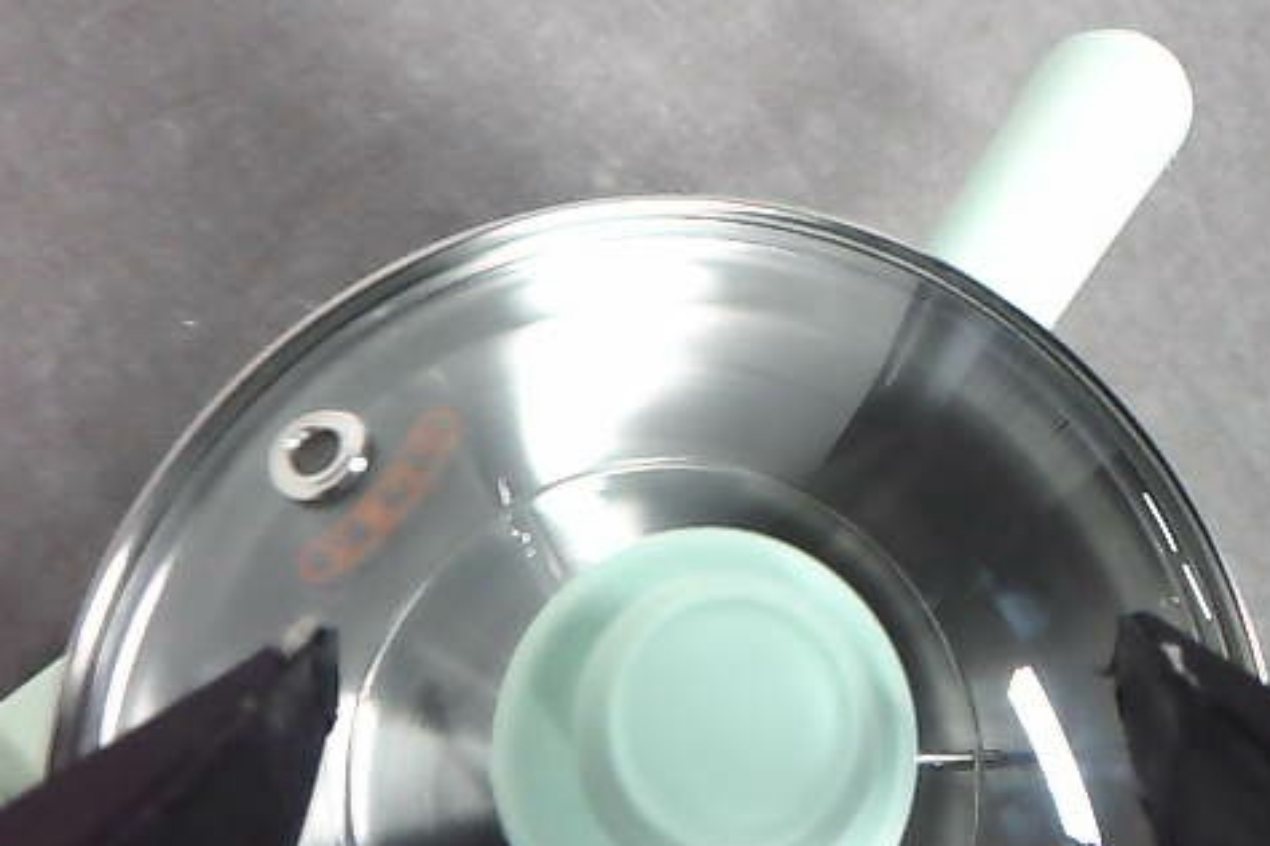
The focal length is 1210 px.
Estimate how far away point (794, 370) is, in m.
0.182
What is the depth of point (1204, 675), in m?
0.104
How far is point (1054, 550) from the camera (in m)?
0.180
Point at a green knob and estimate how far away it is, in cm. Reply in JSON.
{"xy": [708, 750], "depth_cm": 12.0}
